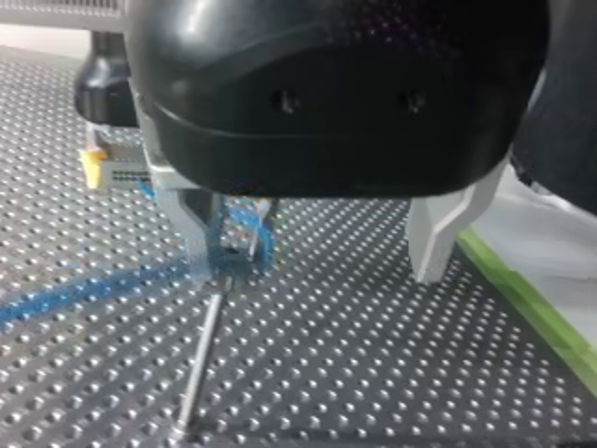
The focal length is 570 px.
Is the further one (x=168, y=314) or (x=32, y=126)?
(x=32, y=126)

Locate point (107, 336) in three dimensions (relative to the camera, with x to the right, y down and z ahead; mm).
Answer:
(-123, 73, 359)

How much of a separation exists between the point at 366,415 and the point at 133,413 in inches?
5.82

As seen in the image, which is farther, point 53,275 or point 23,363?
point 53,275

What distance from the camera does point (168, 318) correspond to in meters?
0.391

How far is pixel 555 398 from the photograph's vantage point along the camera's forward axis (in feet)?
1.444

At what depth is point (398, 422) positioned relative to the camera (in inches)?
14.54

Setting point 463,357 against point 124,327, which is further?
point 463,357

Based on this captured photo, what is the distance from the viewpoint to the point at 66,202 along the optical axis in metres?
0.478

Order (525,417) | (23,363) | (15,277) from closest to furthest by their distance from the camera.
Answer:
(23,363) < (15,277) < (525,417)

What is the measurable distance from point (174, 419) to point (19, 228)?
0.211 meters

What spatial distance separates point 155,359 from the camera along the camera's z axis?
0.354 m

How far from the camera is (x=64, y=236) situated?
0.436 m

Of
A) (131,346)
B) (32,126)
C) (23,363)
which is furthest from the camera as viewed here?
(32,126)

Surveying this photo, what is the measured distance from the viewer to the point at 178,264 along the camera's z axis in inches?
17.62

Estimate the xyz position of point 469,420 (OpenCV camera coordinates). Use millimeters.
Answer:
(117, 135, 391)

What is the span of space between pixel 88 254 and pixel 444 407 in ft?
0.927

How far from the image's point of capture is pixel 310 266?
0.504 m

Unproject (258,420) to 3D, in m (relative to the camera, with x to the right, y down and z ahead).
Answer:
(-0.024, 0.118, 0.336)

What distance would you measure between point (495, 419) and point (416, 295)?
5.41 inches

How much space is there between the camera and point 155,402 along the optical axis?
326 millimetres

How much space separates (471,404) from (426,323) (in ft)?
0.279

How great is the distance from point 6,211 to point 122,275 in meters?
0.114
